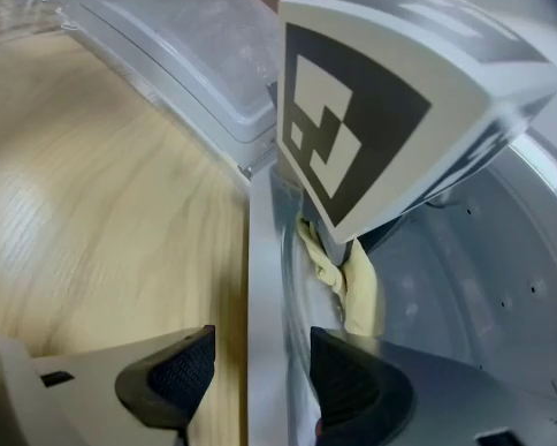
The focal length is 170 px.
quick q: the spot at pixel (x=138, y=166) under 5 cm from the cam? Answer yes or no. No.
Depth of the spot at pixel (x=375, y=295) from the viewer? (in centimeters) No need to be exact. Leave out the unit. 16
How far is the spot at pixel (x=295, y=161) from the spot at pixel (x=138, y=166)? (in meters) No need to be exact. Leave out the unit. 0.12
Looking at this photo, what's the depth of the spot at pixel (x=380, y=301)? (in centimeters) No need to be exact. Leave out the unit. 16
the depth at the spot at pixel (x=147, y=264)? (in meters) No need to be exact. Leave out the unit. 0.09
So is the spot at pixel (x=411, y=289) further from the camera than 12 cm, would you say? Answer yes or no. Yes.
